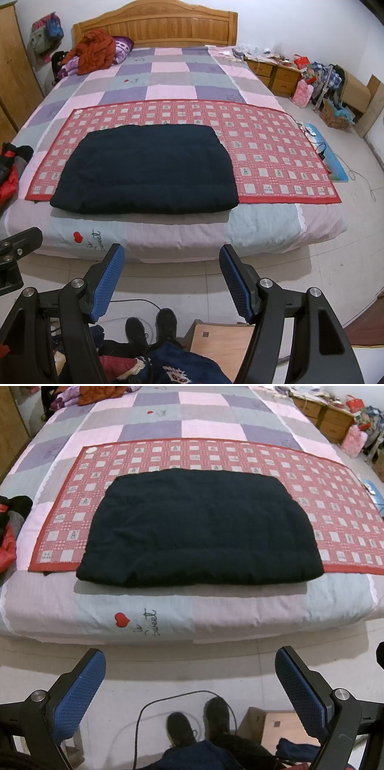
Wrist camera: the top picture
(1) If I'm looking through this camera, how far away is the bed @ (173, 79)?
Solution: 1165 millimetres.
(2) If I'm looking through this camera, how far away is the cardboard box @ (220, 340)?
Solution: 524 millimetres.
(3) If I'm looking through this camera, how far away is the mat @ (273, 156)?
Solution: 792 millimetres.
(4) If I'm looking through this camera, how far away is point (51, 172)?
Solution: 629 millimetres.
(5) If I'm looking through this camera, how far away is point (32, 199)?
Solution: 546 millimetres.
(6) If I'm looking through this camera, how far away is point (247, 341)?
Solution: 518 millimetres.
